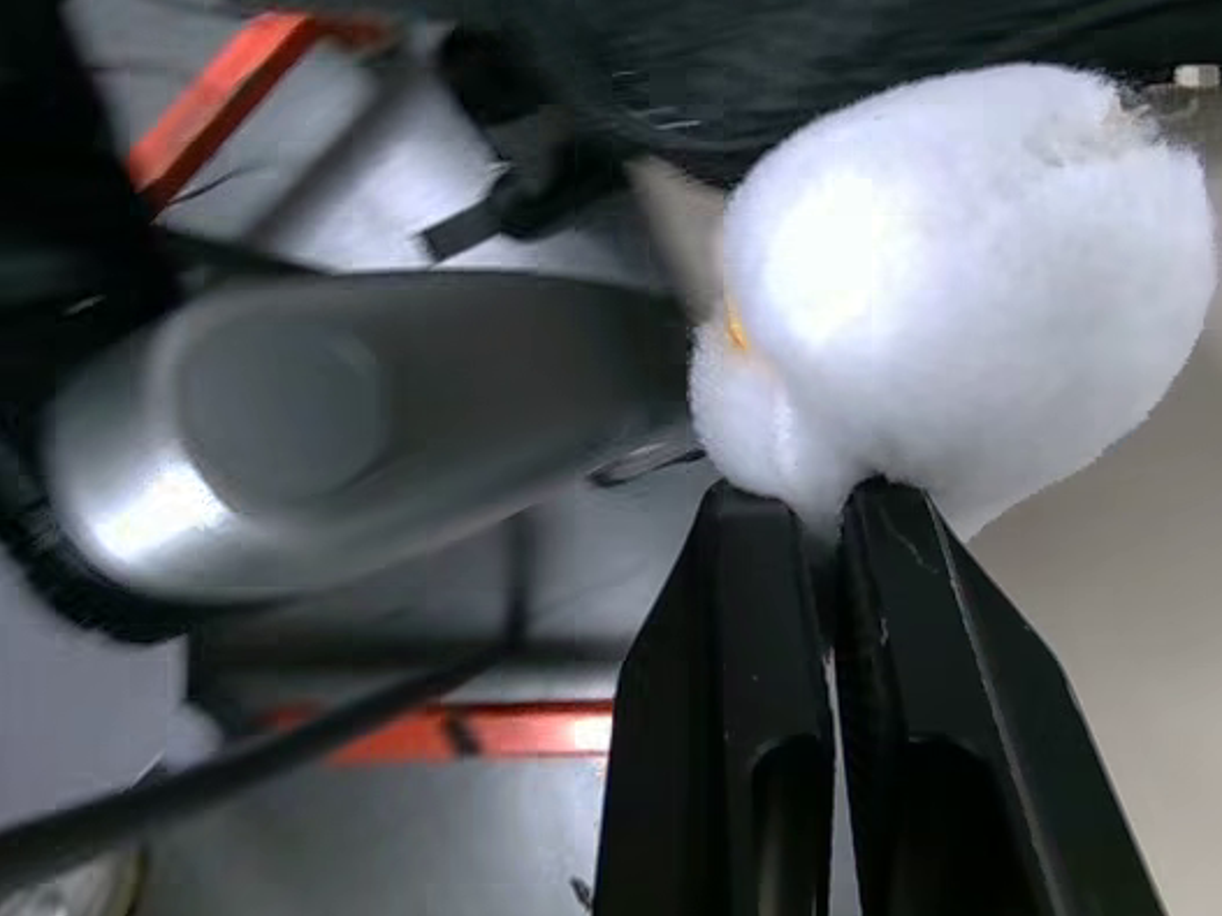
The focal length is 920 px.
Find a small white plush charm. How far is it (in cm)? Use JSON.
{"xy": [972, 267], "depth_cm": 7.1}
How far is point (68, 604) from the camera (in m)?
0.236
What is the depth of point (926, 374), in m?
0.074
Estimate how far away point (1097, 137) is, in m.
0.074
